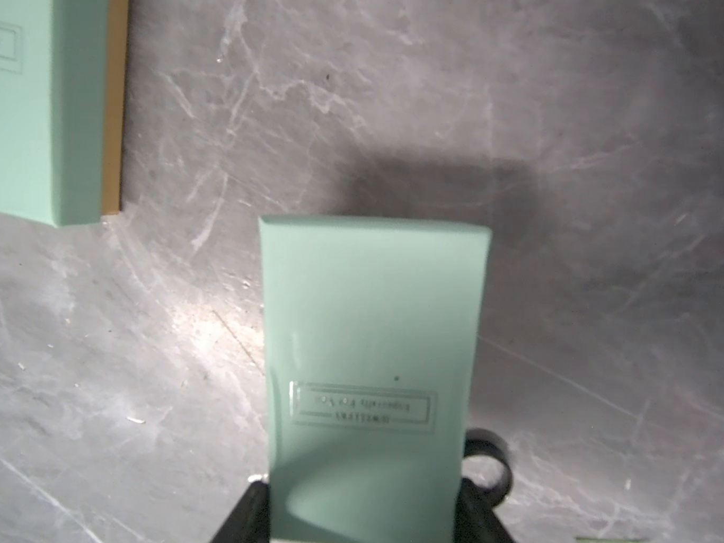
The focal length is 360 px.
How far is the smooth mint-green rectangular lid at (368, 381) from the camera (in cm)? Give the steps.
True size ≈ 4.7 cm
Endpoints: (266, 373), (469, 390)
Apparent size = √((469 − 266)² + (390 − 373)²) = 204 px
Depth = focal length × true size / apparent size = 360 × 4.7 / 204 = 8.3 cm
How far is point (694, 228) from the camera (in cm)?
10.8
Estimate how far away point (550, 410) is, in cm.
12.4
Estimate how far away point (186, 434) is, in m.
0.140
